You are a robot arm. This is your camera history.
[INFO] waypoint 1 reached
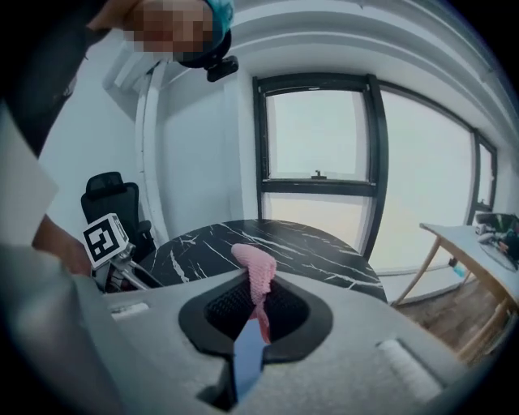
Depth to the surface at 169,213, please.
about 0.971 m

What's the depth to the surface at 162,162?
about 0.859 m

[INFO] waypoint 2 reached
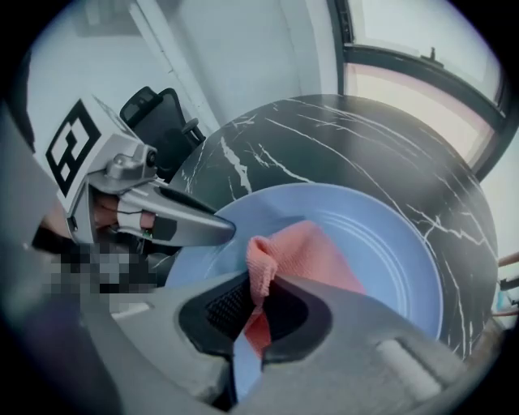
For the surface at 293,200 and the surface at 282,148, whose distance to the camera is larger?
the surface at 282,148

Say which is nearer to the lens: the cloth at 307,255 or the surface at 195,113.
the cloth at 307,255

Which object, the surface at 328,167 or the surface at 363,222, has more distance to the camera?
the surface at 328,167

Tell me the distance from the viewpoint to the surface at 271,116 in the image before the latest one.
about 0.847 m

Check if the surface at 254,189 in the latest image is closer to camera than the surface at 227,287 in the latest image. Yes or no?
no

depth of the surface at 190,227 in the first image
about 0.929 m

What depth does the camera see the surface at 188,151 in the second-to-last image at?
about 0.753 m

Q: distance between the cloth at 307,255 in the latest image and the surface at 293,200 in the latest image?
about 0.055 m

